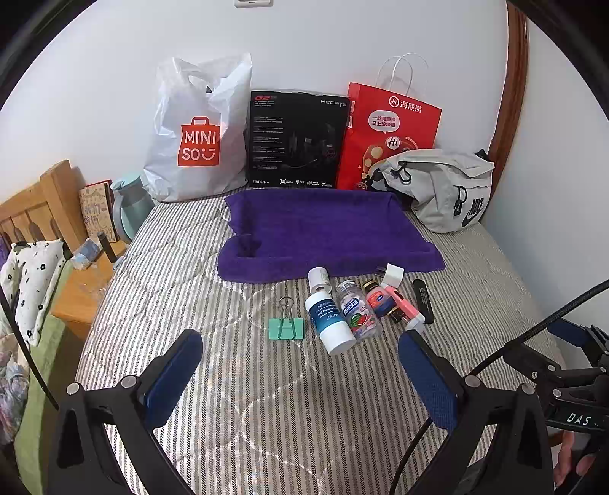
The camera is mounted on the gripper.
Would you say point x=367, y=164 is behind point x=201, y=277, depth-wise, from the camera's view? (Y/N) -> Y
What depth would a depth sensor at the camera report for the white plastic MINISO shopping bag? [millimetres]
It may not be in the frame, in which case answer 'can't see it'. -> approximately 364 mm
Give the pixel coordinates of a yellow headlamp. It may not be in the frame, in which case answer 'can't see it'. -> can't see it
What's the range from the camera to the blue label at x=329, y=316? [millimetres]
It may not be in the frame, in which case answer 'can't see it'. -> approximately 264 mm
